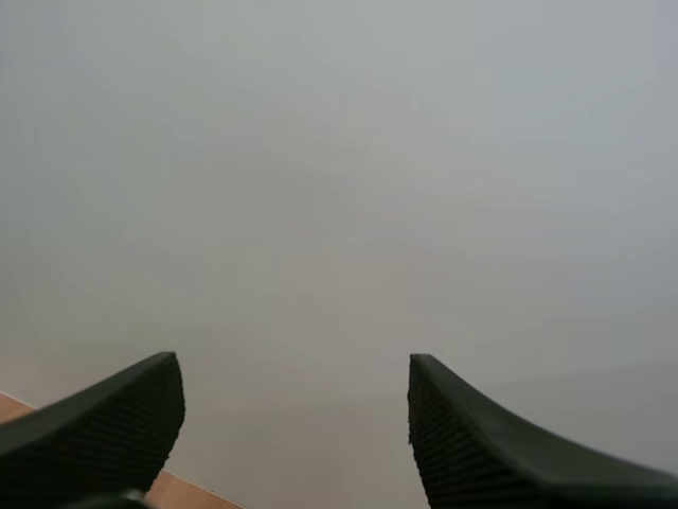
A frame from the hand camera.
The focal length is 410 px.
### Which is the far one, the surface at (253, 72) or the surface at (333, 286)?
The surface at (333, 286).

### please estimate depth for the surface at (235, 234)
413 mm.

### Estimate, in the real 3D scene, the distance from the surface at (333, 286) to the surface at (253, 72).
207 mm.

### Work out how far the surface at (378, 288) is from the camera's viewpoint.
399 mm.

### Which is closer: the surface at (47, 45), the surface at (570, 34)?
The surface at (570, 34).

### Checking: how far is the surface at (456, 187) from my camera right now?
344 mm.

